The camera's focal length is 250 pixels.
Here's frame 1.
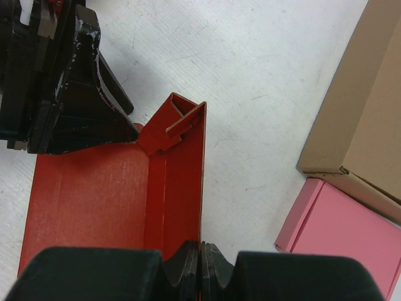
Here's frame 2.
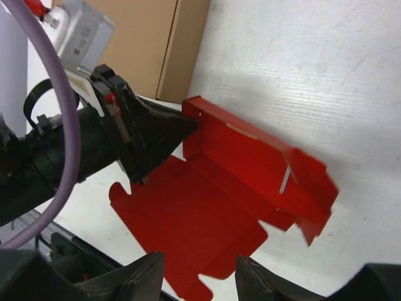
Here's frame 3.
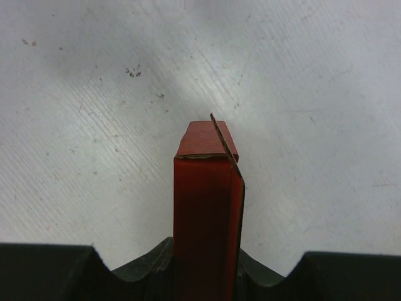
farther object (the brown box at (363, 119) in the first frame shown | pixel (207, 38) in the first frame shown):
Pixel (207, 38) in the first frame shown
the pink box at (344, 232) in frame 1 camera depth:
23 cm
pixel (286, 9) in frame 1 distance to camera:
27 cm
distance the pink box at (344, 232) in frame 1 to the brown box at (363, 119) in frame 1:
11 cm
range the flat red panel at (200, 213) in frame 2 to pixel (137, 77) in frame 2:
18 cm
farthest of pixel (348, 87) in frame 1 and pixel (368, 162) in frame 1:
Pixel (348, 87) in frame 1
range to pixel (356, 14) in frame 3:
18 cm
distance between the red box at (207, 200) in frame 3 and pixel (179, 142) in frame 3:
10 cm
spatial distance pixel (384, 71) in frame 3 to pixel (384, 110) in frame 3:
3 cm
